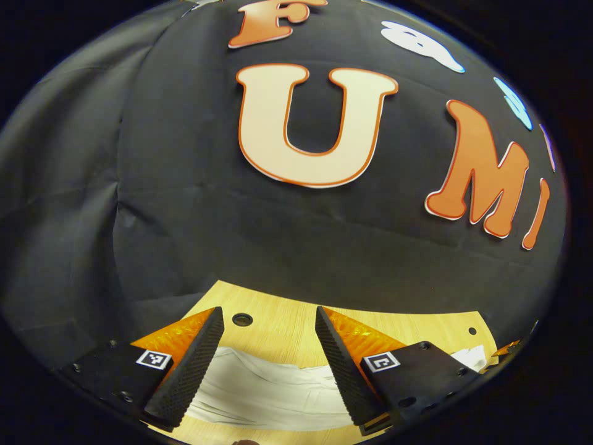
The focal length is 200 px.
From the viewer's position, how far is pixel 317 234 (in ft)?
1.420

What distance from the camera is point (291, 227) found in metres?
0.438

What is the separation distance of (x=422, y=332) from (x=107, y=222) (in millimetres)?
1040

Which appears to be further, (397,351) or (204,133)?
(204,133)

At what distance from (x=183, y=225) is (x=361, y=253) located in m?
0.451

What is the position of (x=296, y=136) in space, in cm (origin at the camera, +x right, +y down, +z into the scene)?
(0.4, -19.1, 35.6)

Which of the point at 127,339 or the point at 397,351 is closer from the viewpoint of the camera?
the point at 397,351

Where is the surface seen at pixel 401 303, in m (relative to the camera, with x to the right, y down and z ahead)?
(0.322, 0.265, 0.485)

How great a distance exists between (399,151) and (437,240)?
0.791 ft

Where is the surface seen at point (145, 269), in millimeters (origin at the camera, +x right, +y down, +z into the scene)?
(-457, 165, 460)

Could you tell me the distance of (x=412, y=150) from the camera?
314mm

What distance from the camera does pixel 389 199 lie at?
366 mm

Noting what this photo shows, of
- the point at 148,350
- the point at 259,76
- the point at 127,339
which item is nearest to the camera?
the point at 148,350

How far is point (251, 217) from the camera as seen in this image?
1.460ft

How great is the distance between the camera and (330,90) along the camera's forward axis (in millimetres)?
300

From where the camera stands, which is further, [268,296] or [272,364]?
[268,296]

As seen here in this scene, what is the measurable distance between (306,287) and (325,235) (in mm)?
191

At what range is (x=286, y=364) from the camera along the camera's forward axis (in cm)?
35.4

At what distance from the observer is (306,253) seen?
1.510 feet

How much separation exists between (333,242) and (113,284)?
0.654 metres

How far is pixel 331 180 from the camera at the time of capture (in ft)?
1.225

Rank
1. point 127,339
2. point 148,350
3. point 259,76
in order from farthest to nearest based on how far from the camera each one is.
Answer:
point 127,339
point 259,76
point 148,350

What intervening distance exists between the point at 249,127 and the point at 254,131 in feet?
0.053
